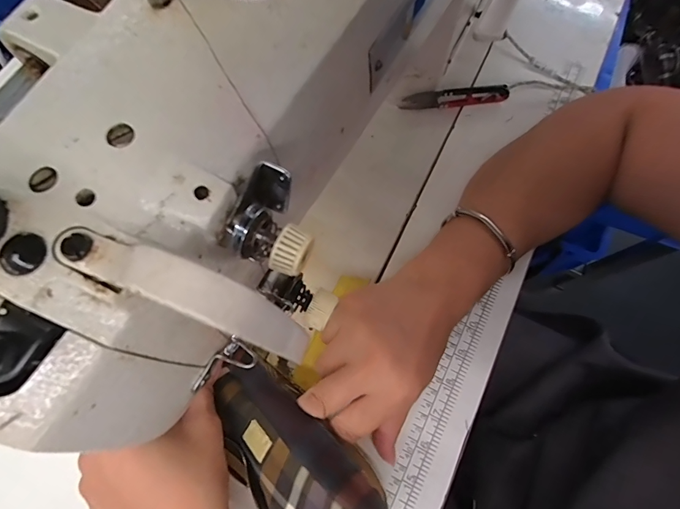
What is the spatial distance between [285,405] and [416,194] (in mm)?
214

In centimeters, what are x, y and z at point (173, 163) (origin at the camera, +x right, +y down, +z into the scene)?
(-4.7, -2.6, 10.9)

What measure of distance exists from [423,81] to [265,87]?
0.266 meters

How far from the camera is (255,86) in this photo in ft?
0.398

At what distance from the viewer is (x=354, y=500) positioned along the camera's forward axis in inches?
8.19

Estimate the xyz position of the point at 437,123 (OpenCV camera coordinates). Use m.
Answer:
(0.096, -0.130, 0.379)

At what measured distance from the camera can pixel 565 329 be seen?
0.528m

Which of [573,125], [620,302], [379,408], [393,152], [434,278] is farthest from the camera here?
[620,302]

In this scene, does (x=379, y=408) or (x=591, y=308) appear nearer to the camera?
(x=379, y=408)

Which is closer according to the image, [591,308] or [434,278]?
[434,278]

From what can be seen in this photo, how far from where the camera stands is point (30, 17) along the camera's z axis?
0.131 metres

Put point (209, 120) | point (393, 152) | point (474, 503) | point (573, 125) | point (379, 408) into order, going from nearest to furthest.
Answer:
point (209, 120)
point (379, 408)
point (573, 125)
point (393, 152)
point (474, 503)

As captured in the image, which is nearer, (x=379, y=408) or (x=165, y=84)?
(x=165, y=84)

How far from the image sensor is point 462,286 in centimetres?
26.7

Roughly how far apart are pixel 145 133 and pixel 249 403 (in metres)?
0.204

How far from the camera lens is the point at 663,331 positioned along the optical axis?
96.0cm

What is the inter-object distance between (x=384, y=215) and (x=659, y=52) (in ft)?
1.685

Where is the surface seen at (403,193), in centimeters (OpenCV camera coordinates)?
(5.9, -5.7, 35.7)

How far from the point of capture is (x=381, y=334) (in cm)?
23.6

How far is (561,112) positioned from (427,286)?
0.639 feet

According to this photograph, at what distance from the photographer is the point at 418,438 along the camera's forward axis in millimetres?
293

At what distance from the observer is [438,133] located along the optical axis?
0.376 metres
